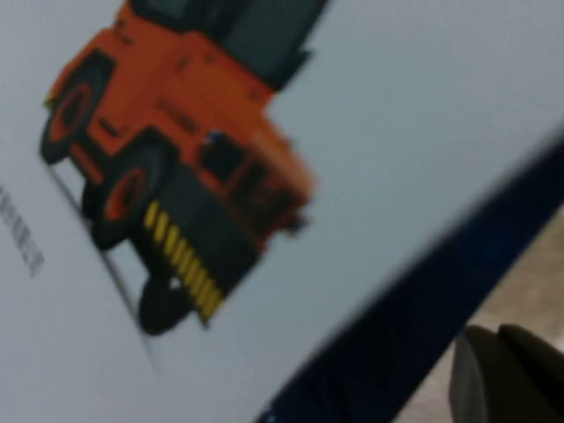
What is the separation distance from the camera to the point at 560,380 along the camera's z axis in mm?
91

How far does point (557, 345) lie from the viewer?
145 millimetres

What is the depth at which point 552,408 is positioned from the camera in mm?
84

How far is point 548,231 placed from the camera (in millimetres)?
143

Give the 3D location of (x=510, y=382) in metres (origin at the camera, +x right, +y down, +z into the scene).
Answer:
(0.038, 0.027, 0.089)

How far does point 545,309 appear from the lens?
0.145 meters

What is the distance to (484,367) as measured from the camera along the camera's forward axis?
9.5cm

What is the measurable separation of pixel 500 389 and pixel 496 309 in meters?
0.065

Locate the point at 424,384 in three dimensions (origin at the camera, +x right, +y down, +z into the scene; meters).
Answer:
(0.041, 0.046, 0.155)

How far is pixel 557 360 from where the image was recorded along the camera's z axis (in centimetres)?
9.8

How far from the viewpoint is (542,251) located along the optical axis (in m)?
0.144

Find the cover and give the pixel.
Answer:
[265,132]
